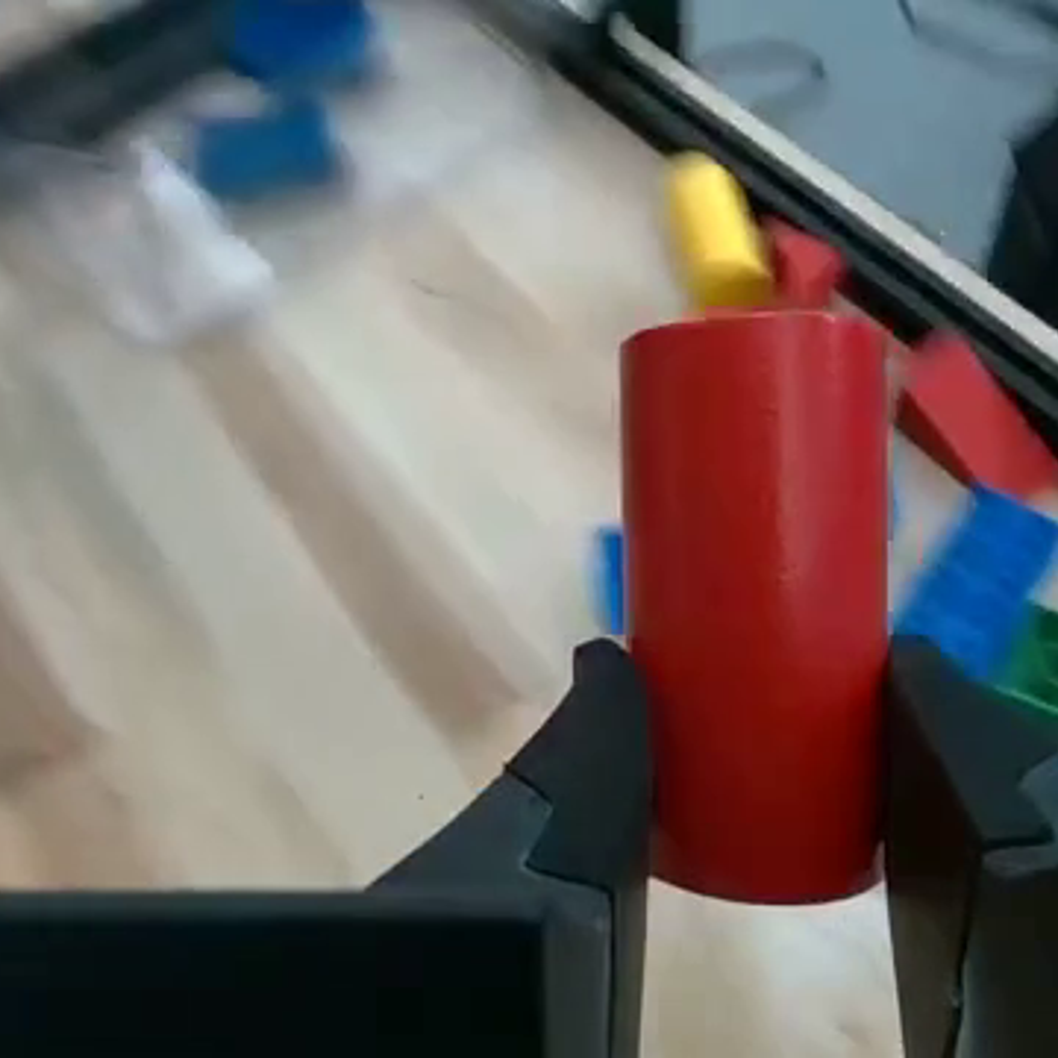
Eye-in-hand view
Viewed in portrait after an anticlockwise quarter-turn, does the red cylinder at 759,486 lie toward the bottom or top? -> top
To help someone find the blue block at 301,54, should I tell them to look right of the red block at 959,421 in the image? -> no
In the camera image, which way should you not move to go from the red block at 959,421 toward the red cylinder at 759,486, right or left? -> right
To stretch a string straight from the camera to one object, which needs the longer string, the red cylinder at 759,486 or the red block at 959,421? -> the red block
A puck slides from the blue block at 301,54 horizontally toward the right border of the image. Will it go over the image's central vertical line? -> yes
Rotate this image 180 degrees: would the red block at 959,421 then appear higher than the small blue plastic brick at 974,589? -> no
